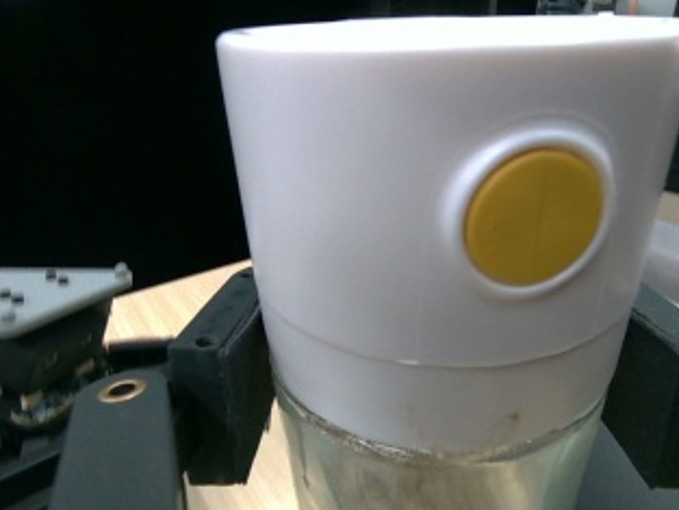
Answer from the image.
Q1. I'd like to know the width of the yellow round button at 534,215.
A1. Around 1.7 centimeters across.

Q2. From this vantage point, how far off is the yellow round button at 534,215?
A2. Around 5.3 centimeters.

